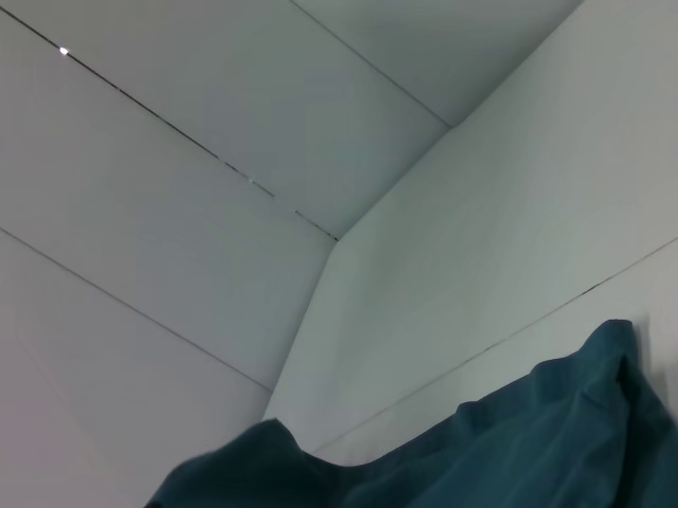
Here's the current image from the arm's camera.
The distance between the camera and point (480,165) comes out to 90.4 centimetres.
In this image, the depth of point (38,204) is roughly 110.0 centimetres.
Point (450,348) appears at a camera distance of 64.5 centimetres.
Point (350,144) lies at roughly 122.7 centimetres from the camera.
Of point (474,294) and point (271,313), nearest the camera position is point (474,294).
